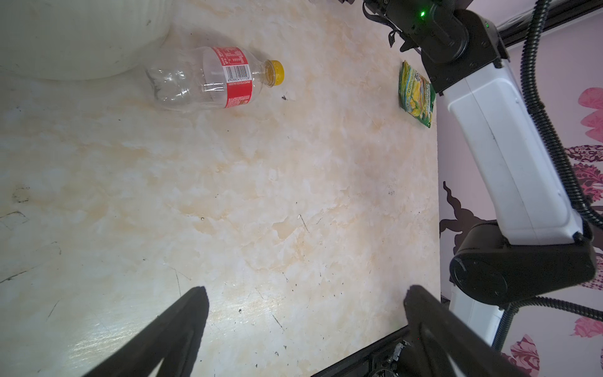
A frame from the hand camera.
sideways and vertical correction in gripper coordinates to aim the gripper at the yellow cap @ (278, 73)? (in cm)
left by 3.2 cm / up by 8.0 cm

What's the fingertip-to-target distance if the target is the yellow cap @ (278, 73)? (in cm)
~26.9 cm

